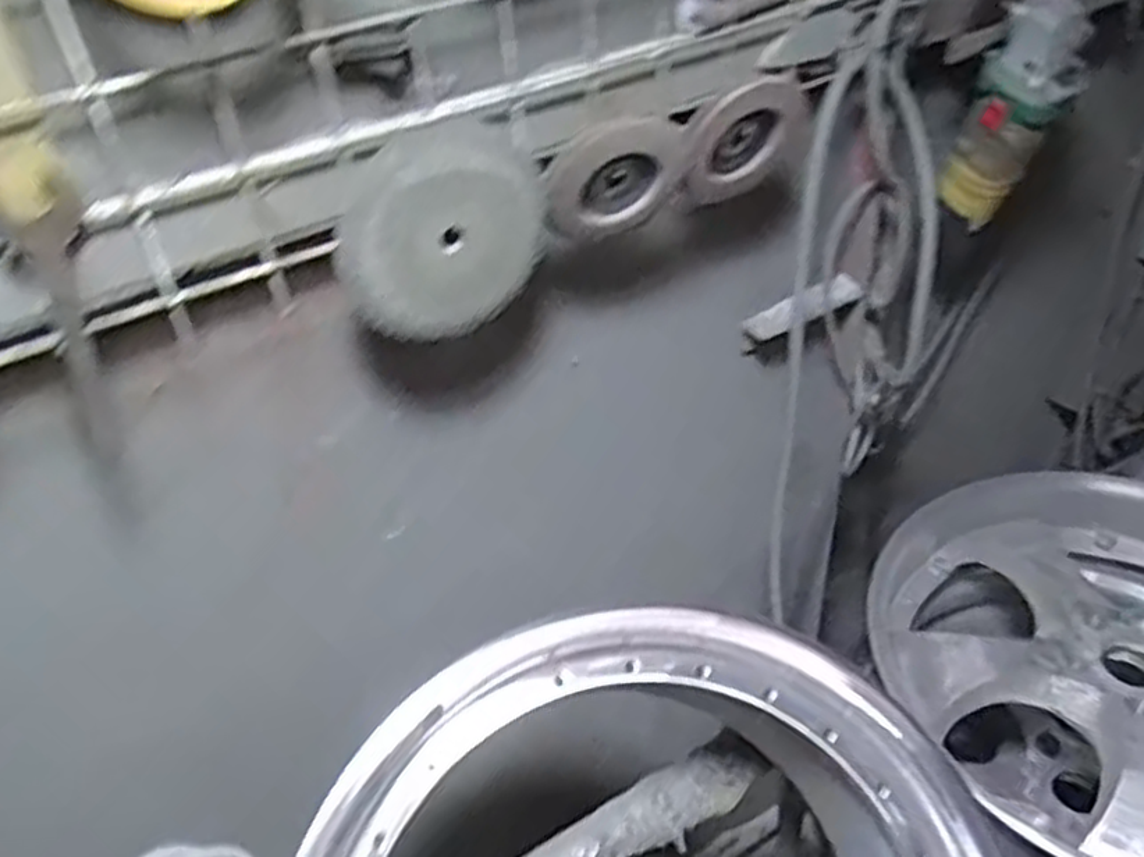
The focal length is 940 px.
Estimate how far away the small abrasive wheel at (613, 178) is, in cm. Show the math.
Opposite edges: (544, 174), (682, 174)
Physical size ≈ 8.7 cm
Size in pixels = 682 − 544 = 138 px
Distance from the camera = focal length × physical size ÷ size in pixels = 940 × 8.7 ÷ 138 = 59.3 cm
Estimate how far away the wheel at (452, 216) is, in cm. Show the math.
Opposite edges: (438, 124), (438, 340)
Physical size ≈ 12.8 cm
Size in pixels = 340 − 124 = 216 px
Distance from the camera = focal length × physical size ÷ size in pixels = 940 × 12.8 ÷ 216 = 55.7 cm
